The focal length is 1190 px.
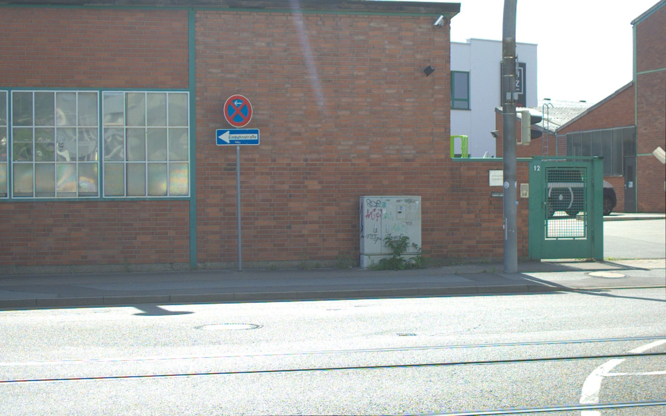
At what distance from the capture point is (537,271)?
2190cm

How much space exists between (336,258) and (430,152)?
2738 millimetres

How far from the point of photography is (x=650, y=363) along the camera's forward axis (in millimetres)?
10225

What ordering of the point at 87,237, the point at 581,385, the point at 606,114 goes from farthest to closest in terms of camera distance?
1. the point at 606,114
2. the point at 87,237
3. the point at 581,385

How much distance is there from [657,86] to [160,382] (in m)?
37.7

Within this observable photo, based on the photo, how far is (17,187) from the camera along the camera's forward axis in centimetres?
2154

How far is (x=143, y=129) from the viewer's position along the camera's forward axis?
21923 millimetres

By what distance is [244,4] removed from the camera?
2207 cm

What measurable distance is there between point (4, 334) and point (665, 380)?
7517 mm

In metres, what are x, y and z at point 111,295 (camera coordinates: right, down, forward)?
(-3.44, 1.42, 18.65)

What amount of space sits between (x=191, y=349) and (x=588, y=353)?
3907 millimetres

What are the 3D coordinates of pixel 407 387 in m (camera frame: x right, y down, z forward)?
(0.59, 1.40, 9.10)

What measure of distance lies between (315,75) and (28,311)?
766cm

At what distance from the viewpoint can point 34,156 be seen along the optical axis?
21.6 m

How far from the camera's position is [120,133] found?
2185 centimetres

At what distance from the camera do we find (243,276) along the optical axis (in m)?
21.3

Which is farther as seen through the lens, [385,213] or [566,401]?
[385,213]

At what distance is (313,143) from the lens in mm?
22533

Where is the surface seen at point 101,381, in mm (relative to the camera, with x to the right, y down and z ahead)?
(-1848, 1425, 9584)

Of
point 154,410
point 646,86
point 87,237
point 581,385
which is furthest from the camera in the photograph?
point 646,86

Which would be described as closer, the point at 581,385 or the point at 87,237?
the point at 581,385

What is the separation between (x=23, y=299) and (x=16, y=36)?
5.52 m

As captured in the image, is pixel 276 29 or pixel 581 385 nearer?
pixel 581 385
